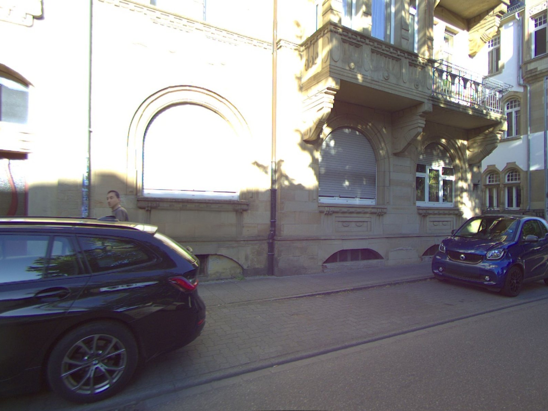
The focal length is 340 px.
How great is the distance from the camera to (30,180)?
6.12 metres

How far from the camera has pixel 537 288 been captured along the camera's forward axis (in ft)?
22.0

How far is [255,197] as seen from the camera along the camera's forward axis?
785cm

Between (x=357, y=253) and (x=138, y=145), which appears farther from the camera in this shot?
(x=357, y=253)

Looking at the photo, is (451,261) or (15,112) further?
(15,112)

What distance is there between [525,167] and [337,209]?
1327 cm

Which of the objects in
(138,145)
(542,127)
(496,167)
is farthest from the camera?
(496,167)

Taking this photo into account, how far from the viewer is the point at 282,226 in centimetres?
783

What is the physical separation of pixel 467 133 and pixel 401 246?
4.72 metres

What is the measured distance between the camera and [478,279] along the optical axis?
644 centimetres

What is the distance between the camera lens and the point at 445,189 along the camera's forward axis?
37.6ft

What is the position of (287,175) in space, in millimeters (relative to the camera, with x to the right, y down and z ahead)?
(340, -669, 7894)

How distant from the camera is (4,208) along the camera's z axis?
6210mm

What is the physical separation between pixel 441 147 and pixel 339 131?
4.31 m

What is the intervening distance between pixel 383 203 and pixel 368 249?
129 centimetres

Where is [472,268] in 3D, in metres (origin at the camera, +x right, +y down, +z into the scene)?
(4.02, 1.21, 6.55)

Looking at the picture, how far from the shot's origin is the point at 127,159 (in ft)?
22.0

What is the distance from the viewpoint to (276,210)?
308 inches

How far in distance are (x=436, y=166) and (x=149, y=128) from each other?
8.73 m

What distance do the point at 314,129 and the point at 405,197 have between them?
3771mm

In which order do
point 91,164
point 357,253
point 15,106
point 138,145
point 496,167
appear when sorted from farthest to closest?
point 496,167, point 15,106, point 357,253, point 138,145, point 91,164

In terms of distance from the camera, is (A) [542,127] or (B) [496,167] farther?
(B) [496,167]

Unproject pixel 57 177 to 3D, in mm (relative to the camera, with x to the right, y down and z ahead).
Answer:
(-3780, -465, 6160)
